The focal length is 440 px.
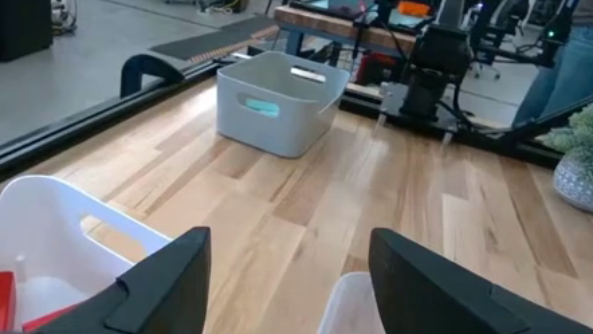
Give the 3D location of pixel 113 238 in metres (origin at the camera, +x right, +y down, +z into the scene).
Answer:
(-0.154, 0.060, 0.352)

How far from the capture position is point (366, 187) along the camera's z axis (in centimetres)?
53.6

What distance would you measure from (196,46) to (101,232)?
4.047 metres

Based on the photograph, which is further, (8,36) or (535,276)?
(8,36)

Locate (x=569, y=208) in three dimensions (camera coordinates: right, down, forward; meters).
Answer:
(0.359, 0.055, 0.604)

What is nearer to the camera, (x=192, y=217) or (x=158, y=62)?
(x=192, y=217)

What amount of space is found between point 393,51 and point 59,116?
1899 mm

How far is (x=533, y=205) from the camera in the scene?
1.919 feet

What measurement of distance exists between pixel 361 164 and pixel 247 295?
30.3 cm

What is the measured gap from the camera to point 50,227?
27.9 centimetres

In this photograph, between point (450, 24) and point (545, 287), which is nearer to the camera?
point (545, 287)

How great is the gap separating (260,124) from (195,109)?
0.140 m

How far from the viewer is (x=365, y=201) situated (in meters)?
0.501

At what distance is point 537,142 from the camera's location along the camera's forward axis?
734mm

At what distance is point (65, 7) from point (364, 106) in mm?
4078

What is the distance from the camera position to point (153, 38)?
4247mm

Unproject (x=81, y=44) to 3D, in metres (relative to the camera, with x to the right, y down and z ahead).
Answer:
(-1.888, -1.071, 3.657)

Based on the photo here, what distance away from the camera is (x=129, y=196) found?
408mm

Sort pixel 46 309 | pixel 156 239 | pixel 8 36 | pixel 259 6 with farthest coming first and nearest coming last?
1. pixel 259 6
2. pixel 8 36
3. pixel 46 309
4. pixel 156 239

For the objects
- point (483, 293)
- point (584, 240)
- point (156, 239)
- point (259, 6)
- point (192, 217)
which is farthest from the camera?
point (259, 6)

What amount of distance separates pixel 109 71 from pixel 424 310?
356.9 cm

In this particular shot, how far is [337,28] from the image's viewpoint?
1.745 m

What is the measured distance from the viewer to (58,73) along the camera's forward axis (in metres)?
3.010
